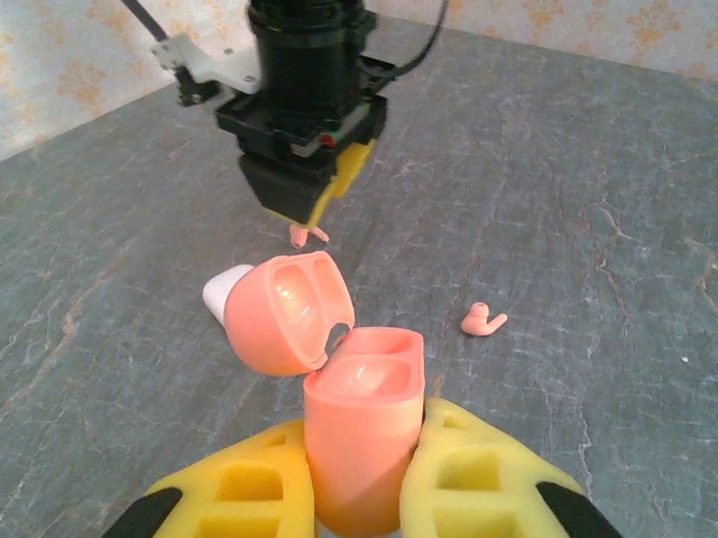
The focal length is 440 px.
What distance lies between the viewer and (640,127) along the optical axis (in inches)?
17.94

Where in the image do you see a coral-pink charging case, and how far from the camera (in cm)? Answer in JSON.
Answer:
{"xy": [364, 433], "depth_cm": 6.8}

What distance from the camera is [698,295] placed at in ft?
0.993

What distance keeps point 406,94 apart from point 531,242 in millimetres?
275

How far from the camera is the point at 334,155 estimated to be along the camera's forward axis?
0.249 metres

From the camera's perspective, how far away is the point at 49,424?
0.260m

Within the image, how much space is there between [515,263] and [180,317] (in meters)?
0.248

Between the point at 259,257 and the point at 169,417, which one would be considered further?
the point at 259,257

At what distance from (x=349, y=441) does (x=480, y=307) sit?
0.228 meters

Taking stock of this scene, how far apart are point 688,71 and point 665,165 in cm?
26.7

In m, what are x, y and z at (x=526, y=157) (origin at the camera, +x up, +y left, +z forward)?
(0.110, -0.168, 0.427)

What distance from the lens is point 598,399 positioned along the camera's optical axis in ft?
0.836

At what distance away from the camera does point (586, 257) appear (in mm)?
332

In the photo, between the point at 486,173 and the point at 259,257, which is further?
the point at 486,173

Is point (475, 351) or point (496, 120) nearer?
point (475, 351)

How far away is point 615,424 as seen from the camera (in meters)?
0.244

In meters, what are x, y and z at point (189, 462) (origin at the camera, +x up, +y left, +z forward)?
(-0.106, 0.091, 0.241)

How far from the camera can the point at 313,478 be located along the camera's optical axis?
74 millimetres
